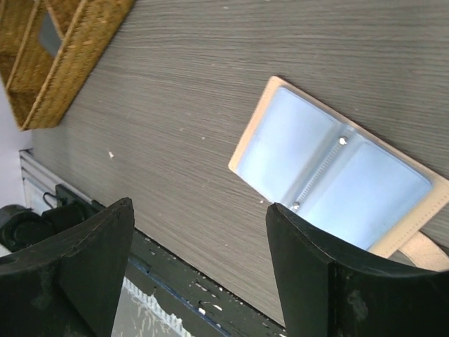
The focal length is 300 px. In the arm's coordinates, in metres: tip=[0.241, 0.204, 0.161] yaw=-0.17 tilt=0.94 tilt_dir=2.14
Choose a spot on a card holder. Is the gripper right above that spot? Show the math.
Card holder: pixel (310, 159)
Where the gripper would land: (315, 161)
Error right in the picture ≈ -0.004 m
Error up in the picture ≈ 0.000 m
Picture right, in the arm's axes = (cos(yaw), sin(yaw)) = (cos(-0.17), sin(-0.17)) = (0.986, -0.169)
Picture up, in the arm's axes = (-sin(yaw), cos(yaw)) = (0.169, 0.986)
Move = error right · picture right + error up · picture up = -0.004 · (0.986, -0.169) + 0.000 · (0.169, 0.986) = (-0.004, 0.001) m
Goal = tip + move = (0.241, 0.204) + (-0.004, 0.001) = (0.237, 0.205) m
Distance to move = √((-0.004)² + 0.001²) = 0.004 m
Lined up (within 0.02 m)? 0.004 < 0.02, so yes
